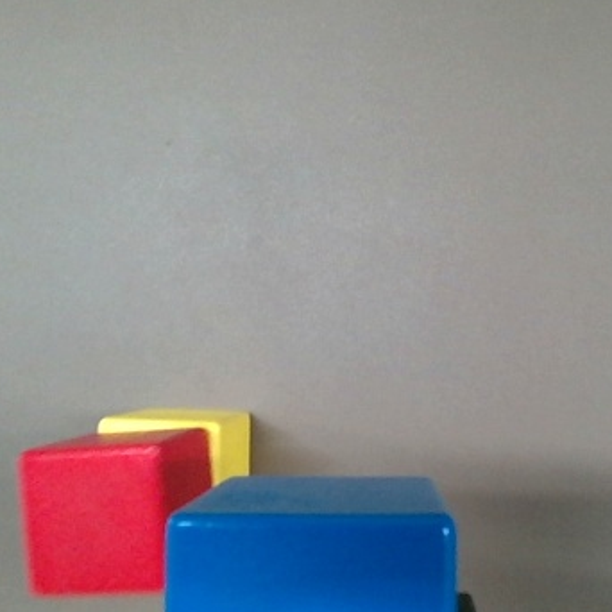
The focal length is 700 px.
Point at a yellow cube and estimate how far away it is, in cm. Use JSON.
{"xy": [226, 425], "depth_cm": 28.7}
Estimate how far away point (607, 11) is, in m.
0.297
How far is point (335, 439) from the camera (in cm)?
31.6
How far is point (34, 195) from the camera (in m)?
0.323
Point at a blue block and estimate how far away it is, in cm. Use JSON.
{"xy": [310, 586], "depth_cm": 11.7}
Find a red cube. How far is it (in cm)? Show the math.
Position in the image: (99, 493)
Opposite edges: (112, 436), (122, 591)
Apparent span = √((122 − 112)² + (591 − 436)²) = 155 px
True span ≈ 5.0 cm
Distance = focal length × true span / apparent span = 700 × 5.0 / 155 = 22.6 cm
